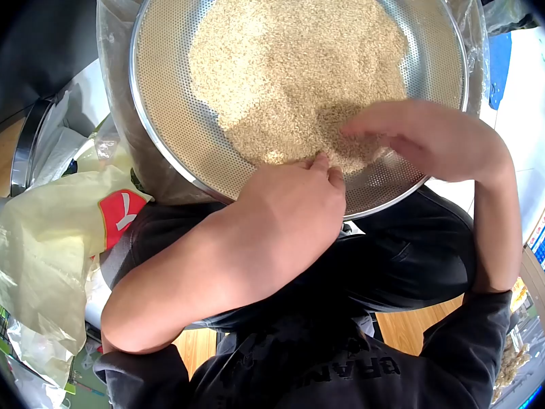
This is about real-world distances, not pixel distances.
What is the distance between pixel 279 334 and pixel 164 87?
343mm

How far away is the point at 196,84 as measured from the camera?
0.711 ft

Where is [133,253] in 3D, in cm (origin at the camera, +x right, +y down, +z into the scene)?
(-14.6, 5.1, 18.0)

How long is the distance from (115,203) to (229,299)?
15.4 centimetres

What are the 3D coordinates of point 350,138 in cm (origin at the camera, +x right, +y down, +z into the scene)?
(9.8, -8.4, 24.1)

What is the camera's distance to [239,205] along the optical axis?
0.129 meters

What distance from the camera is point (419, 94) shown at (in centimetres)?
20.8

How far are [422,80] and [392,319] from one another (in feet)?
2.929

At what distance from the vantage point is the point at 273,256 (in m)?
0.115

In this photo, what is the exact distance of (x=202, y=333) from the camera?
41.14 inches

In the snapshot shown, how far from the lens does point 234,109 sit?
23.2cm

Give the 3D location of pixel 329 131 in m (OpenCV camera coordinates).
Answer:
(0.072, -0.093, 0.246)

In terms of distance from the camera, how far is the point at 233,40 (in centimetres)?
18.7

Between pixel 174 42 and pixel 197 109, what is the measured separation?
9.6 centimetres

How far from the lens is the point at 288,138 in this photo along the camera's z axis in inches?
10.12

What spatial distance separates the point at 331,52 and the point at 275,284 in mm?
262

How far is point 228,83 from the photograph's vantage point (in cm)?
21.5
